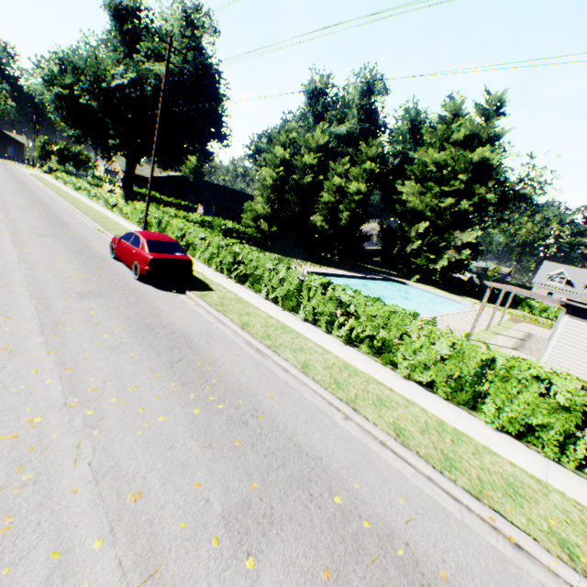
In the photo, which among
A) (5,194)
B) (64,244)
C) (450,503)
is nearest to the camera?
(450,503)

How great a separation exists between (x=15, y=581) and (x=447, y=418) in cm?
754

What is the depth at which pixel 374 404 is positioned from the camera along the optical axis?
22.1 feet

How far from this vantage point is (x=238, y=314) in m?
10.1

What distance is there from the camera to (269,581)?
3045mm

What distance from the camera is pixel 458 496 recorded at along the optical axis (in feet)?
15.7

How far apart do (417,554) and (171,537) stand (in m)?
3.04

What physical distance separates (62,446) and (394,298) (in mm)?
35354

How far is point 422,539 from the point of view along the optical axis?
395cm

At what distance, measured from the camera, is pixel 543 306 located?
38344 mm

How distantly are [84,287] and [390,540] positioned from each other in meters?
9.99

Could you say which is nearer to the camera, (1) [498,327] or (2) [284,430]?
(2) [284,430]

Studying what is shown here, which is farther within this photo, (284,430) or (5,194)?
(5,194)

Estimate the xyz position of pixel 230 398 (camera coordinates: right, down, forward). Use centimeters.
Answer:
(-123, 206, 577)

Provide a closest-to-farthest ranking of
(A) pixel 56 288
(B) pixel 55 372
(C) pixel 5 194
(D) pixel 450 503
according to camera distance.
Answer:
(D) pixel 450 503 → (B) pixel 55 372 → (A) pixel 56 288 → (C) pixel 5 194

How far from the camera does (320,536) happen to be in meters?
3.63

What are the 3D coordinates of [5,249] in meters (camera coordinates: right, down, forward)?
(-10.42, -1.61, 10.60)

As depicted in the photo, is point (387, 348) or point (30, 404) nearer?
point (30, 404)

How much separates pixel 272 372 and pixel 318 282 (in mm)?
4651

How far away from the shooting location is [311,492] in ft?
13.7

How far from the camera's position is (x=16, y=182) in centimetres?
3116

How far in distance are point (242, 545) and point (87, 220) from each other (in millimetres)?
23610

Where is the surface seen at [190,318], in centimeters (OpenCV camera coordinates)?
(-315, 77, 897)
